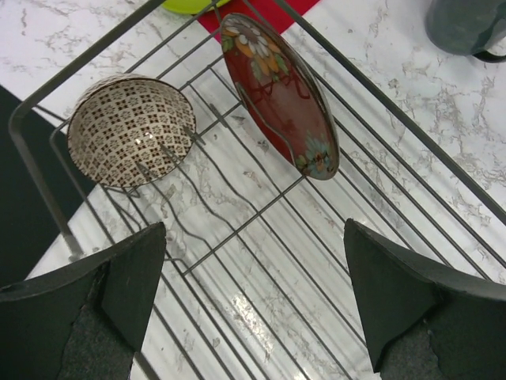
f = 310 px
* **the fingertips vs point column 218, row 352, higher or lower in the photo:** higher
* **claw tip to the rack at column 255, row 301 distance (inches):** 8
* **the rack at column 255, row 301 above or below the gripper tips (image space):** below
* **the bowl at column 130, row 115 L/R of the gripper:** left
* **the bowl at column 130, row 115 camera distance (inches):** 12
